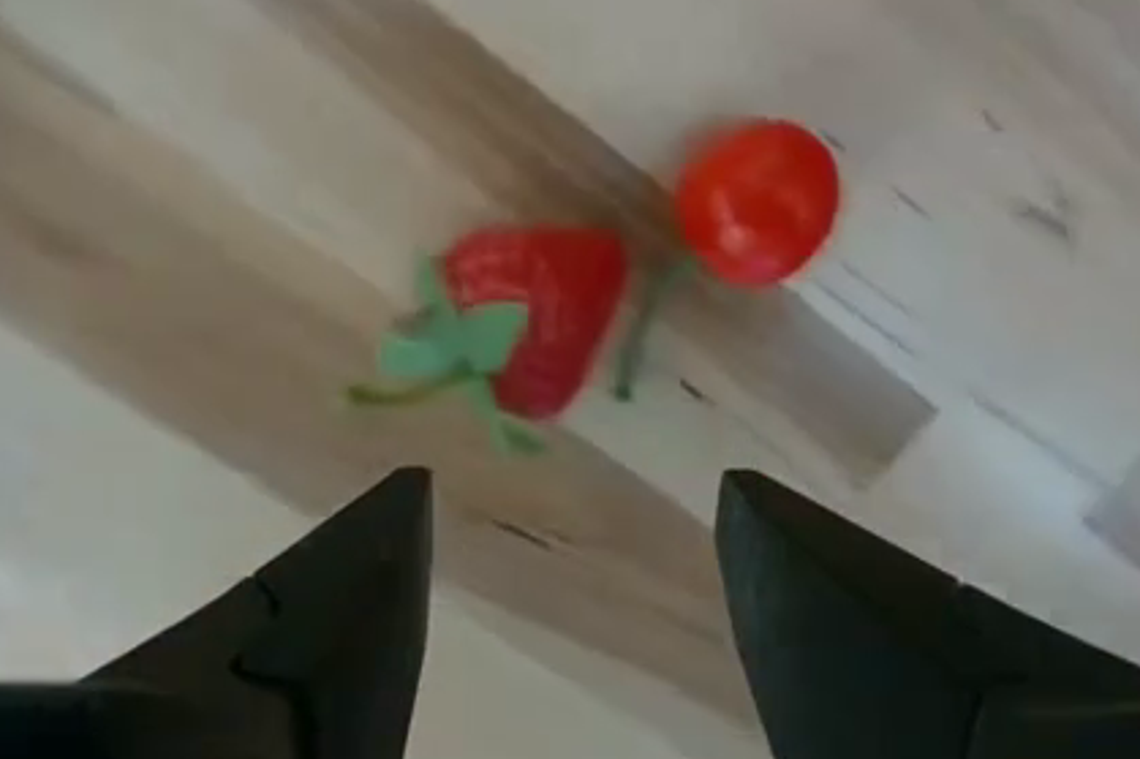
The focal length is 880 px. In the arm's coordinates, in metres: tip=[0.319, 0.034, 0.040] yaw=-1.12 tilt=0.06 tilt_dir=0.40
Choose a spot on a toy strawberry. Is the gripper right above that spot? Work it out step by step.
Toy strawberry: pixel (534, 330)
Where the gripper would land: (570, 390)
Gap right in the image ≈ -0.007 m
Gap up in the image ≈ 0.011 m
Image right, in the arm's axes = (cos(yaw), sin(yaw)) = (cos(-1.12), sin(-1.12)) = (0.436, -0.900)
Image up, in the arm's axes = (-sin(yaw), cos(yaw)) = (0.900, 0.436)
Move = gap right * image right + gap up * image up = -0.007 * (0.436, -0.900) + 0.011 * (0.900, 0.436) = (0.007, 0.011) m
Target = tip + move = (0.319, 0.034) + (0.007, 0.011) = (0.326, 0.045) m
Distance to move = sqrt(0.007^2 + 0.011^2) = 0.013 m
Lined up (within 0.02 m)? 0.013 < 0.02, so yes
